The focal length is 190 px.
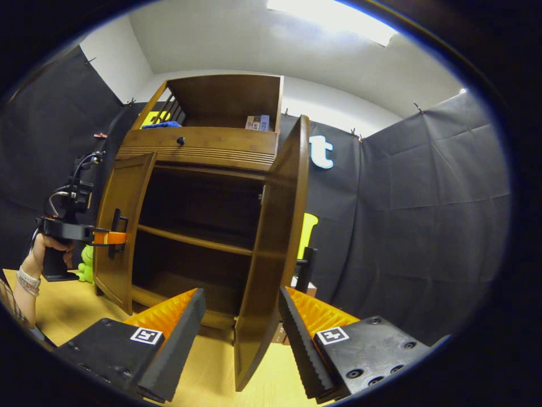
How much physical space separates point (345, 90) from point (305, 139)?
2587 millimetres

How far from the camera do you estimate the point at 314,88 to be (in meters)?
1.76

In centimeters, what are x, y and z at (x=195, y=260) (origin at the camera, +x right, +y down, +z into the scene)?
(-35.2, 31.0, 76.9)

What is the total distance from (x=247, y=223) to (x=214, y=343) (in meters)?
0.60

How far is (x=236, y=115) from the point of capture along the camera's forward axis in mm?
933

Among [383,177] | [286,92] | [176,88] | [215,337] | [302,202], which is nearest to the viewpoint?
[302,202]

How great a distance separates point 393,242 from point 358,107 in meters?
1.95

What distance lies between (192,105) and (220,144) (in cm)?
64.4

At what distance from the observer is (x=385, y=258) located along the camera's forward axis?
74.7 cm

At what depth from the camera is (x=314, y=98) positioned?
1693 mm

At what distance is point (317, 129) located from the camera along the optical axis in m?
1.19

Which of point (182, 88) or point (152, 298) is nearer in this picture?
point (152, 298)

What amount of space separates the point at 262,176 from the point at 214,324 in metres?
0.55

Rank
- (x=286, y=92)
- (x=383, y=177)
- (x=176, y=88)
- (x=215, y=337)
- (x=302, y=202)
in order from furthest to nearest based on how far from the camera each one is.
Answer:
(x=286, y=92) → (x=383, y=177) → (x=176, y=88) → (x=215, y=337) → (x=302, y=202)

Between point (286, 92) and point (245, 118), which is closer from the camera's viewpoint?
point (245, 118)

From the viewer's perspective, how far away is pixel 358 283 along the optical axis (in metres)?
0.84

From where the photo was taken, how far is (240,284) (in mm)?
776

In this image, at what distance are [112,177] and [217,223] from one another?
0.51m

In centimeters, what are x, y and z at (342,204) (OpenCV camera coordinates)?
(45.8, 0.4, 108.2)

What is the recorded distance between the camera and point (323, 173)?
3.632 feet

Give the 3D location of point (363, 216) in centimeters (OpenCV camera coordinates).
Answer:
(57.5, 8.3, 100.8)

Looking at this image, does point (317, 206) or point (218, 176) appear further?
point (317, 206)

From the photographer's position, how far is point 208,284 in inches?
29.33
